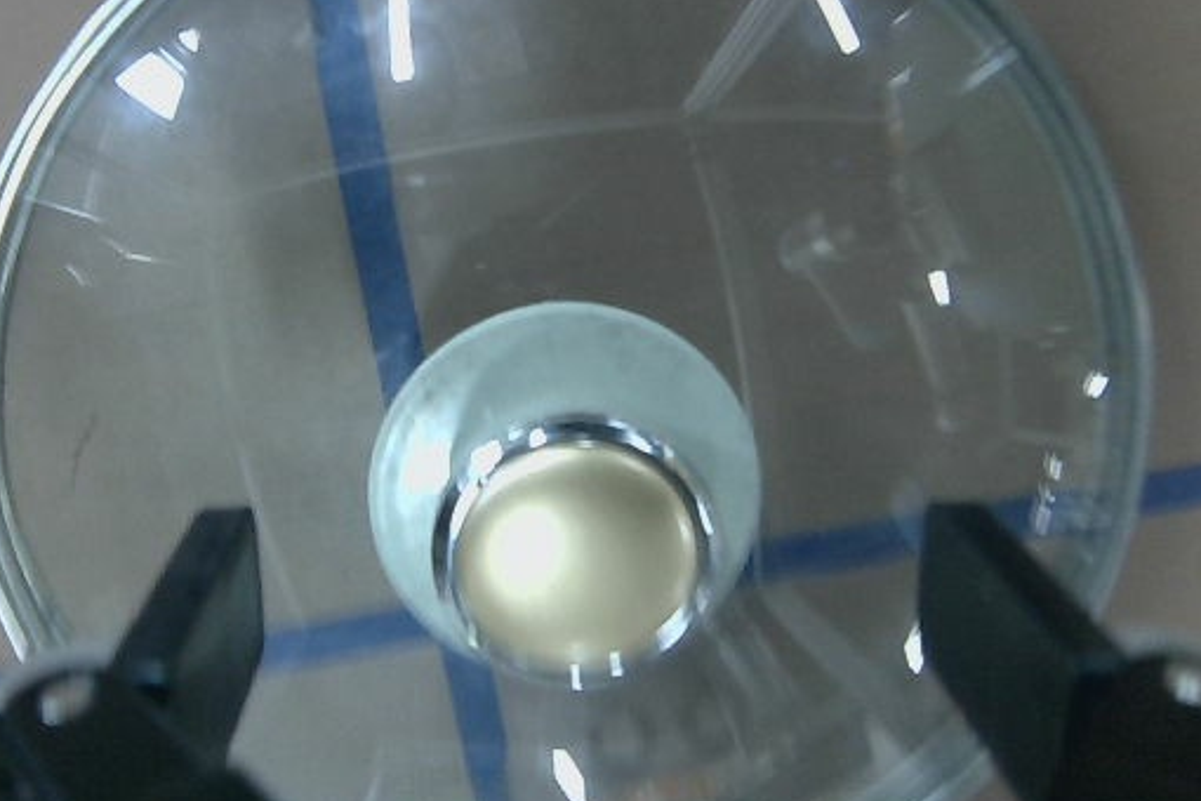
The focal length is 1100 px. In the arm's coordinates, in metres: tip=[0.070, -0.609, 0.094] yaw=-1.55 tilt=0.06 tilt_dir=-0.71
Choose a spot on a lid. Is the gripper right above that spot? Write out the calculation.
Lid: at (613, 116)
Spot straight below the gripper: (585, 519)
Gap right in the image ≈ 0.012 m
Gap up in the image ≈ 0.057 m
Image right, in the arm's axes = (cos(yaw), sin(yaw)) = (cos(-1.55), sin(-1.55)) = (0.021, -1.000)
Image up, in the arm's axes = (-sin(yaw), cos(yaw)) = (1.000, 0.021)
Move = gap right × image right + gap up × image up = 0.012 × (0.021, -1.000) + 0.057 × (1.000, 0.021) = (0.057, -0.011) m
Goal = tip + move = (0.070, -0.609) + (0.057, -0.011) = (0.127, -0.620) m
Length of the move = √(0.057² + (-0.011)²) = 0.058 m
Lined up (within 0.02 m)? 0.058 ≥ 0.02, so no
